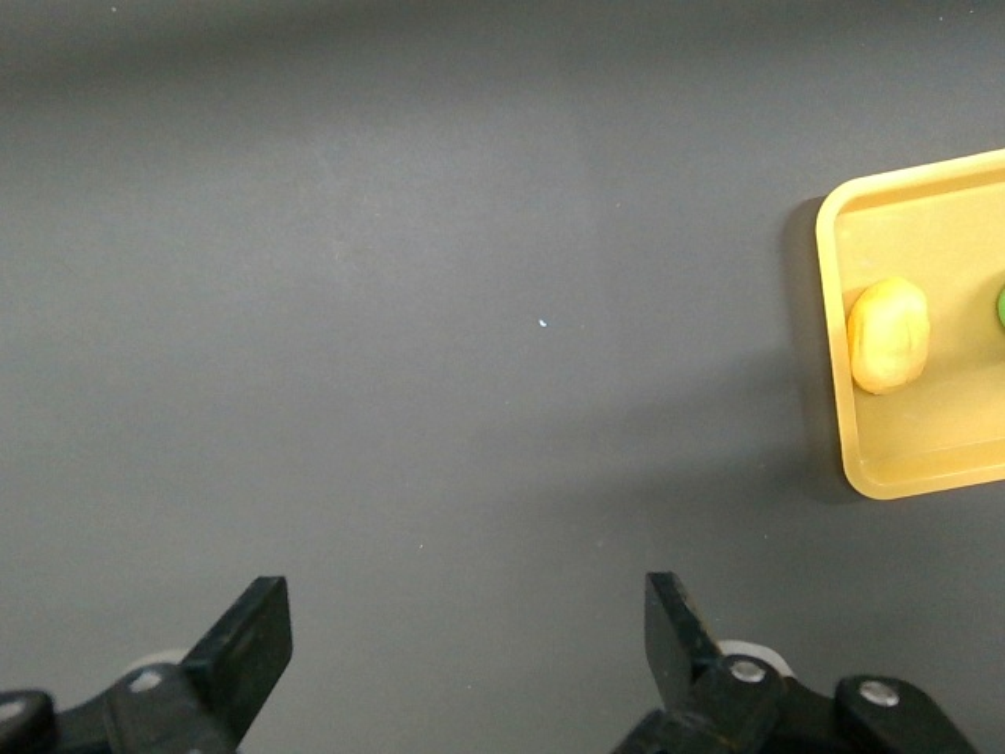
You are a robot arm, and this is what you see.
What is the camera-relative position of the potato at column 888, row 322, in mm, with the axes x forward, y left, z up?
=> (459, -289, 46)
